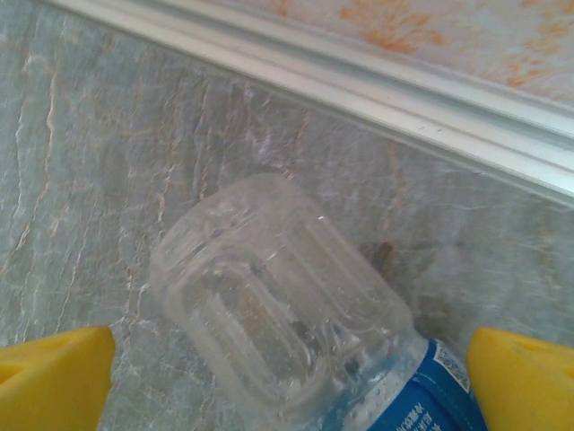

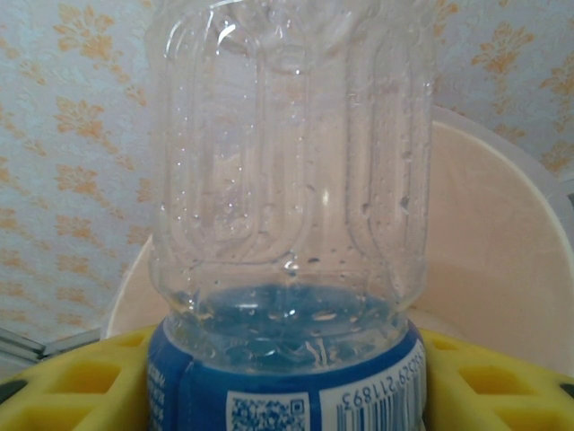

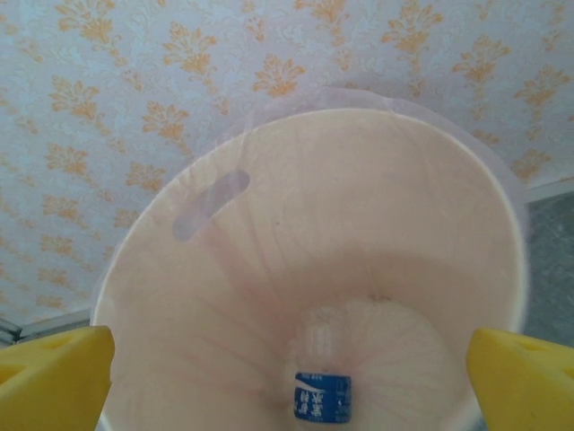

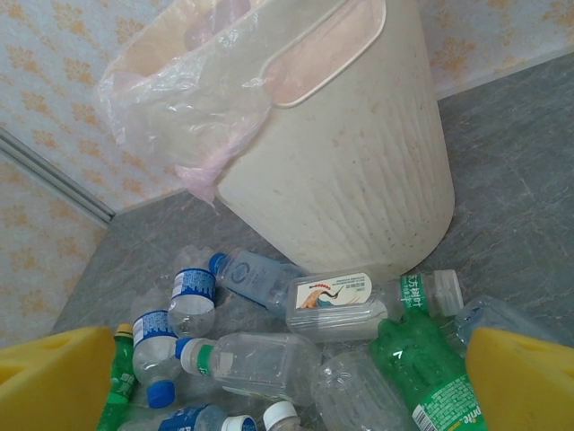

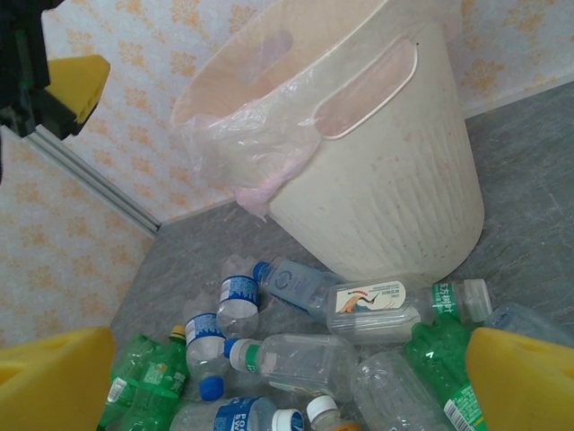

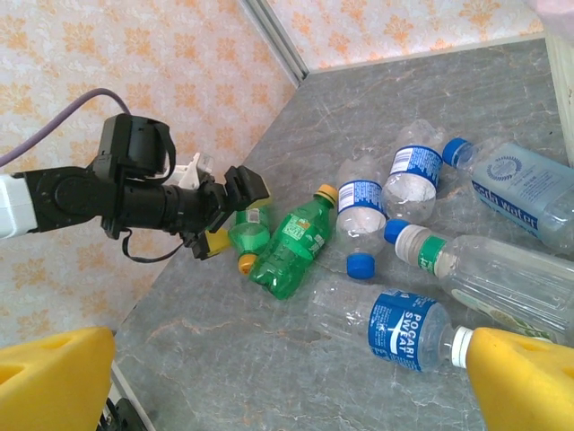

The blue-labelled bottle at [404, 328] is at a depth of 11.2 inches.
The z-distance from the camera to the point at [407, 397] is 12.2 inches.
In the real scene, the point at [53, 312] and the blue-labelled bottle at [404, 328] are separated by 24.3 inches, point to point.
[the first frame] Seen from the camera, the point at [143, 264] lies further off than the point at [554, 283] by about 1.6 inches.
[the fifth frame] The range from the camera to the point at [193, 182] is 33.3 inches.
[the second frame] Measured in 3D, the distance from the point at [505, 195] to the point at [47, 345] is 34.3 inches.
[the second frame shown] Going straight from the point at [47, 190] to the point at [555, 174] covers 26.6 inches.
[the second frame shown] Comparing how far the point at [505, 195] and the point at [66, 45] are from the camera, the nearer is the point at [505, 195].
